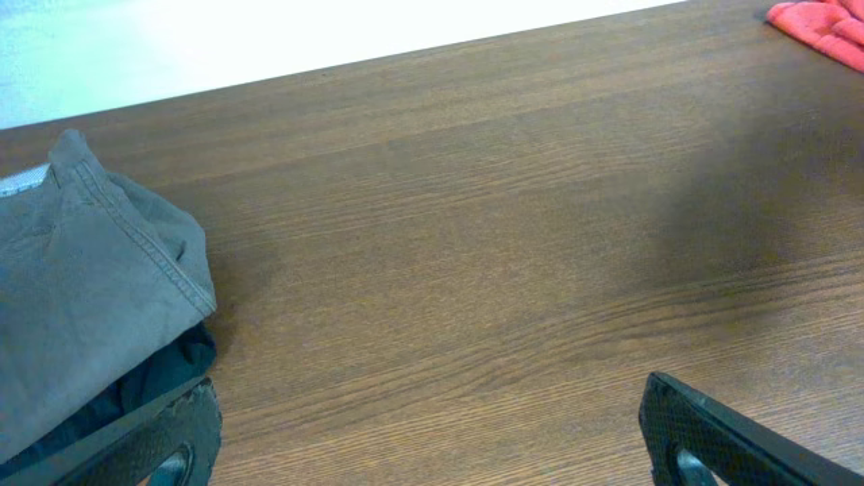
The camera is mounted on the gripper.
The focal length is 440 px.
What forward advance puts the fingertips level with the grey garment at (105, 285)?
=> Approximately 186 mm.
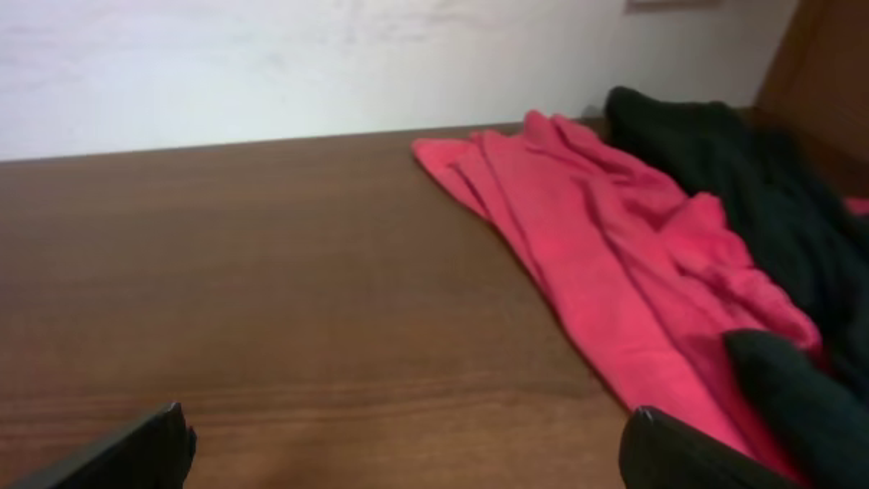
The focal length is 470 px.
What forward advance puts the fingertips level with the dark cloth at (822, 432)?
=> Approximately 97 mm.
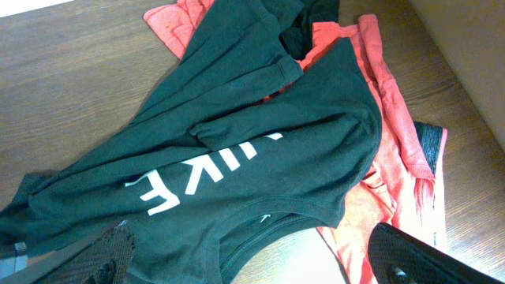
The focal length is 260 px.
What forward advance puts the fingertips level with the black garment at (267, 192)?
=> Approximately 249 mm.
